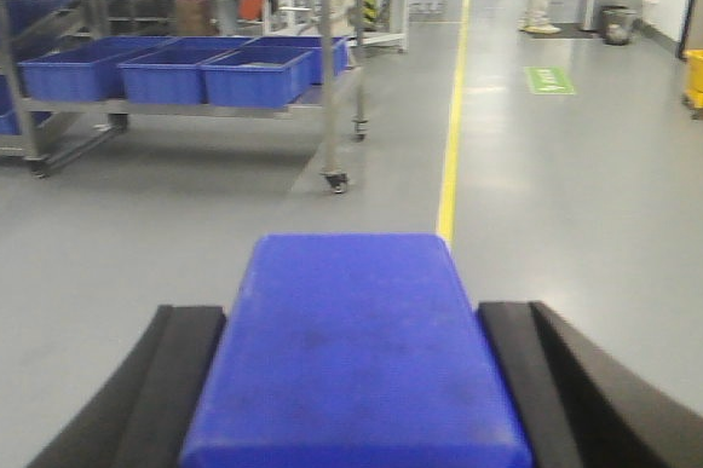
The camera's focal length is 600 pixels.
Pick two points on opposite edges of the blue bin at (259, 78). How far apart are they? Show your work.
Actual size ≈ 44.5 cm
Opposite edges: (205, 78), (309, 78)
Size in pixels = 309 - 205 = 104 px
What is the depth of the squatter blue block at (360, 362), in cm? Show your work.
Actual size ≈ 4.1 cm
Opposite edges: (213, 362), (495, 362)
Size in pixels = 495 - 213 = 282 px
Depth = focal length * actual size / size in pixels = 600 * 4.1 / 282 = 8.7 cm
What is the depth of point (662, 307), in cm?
167.9
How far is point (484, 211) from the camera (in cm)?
225.2
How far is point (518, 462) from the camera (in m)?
0.074
